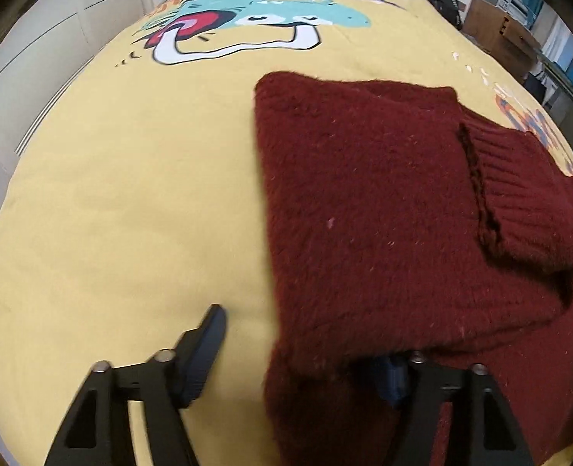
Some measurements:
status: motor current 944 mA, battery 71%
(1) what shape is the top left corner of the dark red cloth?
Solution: it's a rounded corner.
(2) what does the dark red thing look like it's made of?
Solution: soft fabric, maybe terry cloth
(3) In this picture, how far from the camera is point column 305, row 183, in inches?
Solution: That's 4.2 in.
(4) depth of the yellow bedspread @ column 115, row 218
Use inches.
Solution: 4.8 in.
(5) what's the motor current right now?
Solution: the motor current is 944 mA.
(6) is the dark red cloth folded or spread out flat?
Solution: it's loosely folded over on itself.
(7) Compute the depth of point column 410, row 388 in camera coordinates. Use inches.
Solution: Approximately 2.3 in.
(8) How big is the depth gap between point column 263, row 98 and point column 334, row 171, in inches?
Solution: About 0.8 in further away.
